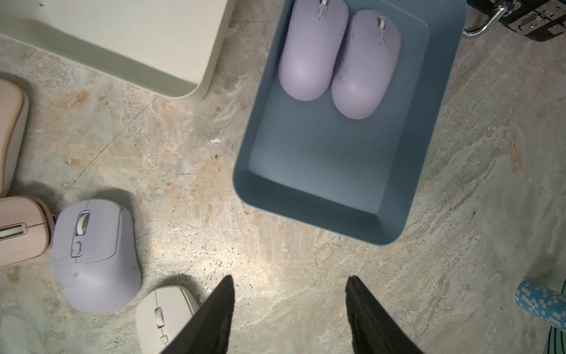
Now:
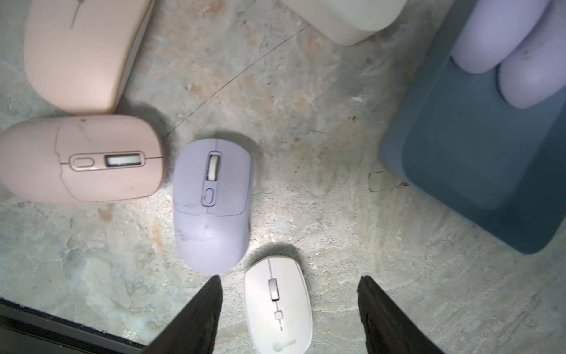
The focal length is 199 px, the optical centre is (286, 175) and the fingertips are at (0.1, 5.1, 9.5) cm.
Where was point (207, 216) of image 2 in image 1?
[76, 265]
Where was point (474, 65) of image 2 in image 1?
[304, 95]
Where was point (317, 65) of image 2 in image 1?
[174, 122]
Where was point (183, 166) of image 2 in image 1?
[59, 227]
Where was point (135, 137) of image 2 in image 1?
[16, 212]
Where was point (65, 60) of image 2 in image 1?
out of view
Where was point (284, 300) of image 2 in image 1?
[168, 325]
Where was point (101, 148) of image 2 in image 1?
out of view
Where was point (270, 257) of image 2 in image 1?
[157, 288]
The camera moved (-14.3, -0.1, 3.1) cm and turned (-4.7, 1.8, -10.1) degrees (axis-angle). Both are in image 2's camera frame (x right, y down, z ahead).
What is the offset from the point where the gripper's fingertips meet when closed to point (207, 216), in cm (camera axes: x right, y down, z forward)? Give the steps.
Same point in image 1: (76, 265)
Lens distortion: small
With the camera's turn undone = (76, 265) rotated by (4.7, -1.8, 10.1) degrees = (57, 210)
Parallax in x = 57 - 207 = -150 px
Pixels from centre = 57 - 286 = -229 px
Depth = (focal length * move right - pixels from centre * move ahead) / parallax = (199 * (-14.3) - (-229) * 3.1) / (-150) = (-2845.7 - (-709.9)) / (-150) = -2135.8 / (-150) = 14.2 cm
Right of the camera: about -5.7 cm
Down from the camera: about 2.7 cm
From the fingertips = (right, down, depth) - fingertips = (-5.7, 2.7, 14.2) - (0.1, 5.1, 9.5) = (-5.8, -2.4, 4.7) cm
Is that point where the fingertips would close? no
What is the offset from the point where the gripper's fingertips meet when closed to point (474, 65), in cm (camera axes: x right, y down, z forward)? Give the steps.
Same point in image 1: (304, 95)
Lens distortion: small
With the camera's turn undone = (304, 95) rotated by (4.7, -1.8, 10.1) degrees = (314, 80)
Parallax in x = 314 - 474 = -160 px
Pixels from centre = 314 - 286 = 28 px
Depth = (focal length * move right - pixels from centre * move ahead) / parallax = (199 * (-14.3) - 28 * 3.1) / (-160) = (-2845.7 - 86.8) / (-160) = -2932.5 / (-160) = 18.3 cm
Right of the camera: about 17.3 cm
Down from the camera: about -9.4 cm
From the fingertips = (right, down, depth) - fingertips = (17.3, -9.4, 18.3) - (0.1, 5.1, 9.5) = (17.2, -14.5, 8.8) cm
Is that point where the fingertips would close? no
